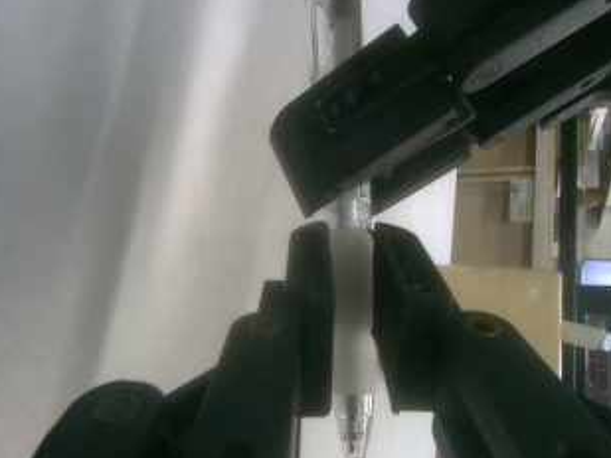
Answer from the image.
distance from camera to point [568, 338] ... 24.3 cm
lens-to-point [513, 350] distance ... 6.0 cm
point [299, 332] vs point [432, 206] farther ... point [432, 206]
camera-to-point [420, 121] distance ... 7.4 cm
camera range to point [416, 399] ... 7.1 cm
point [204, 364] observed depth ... 15.7 cm
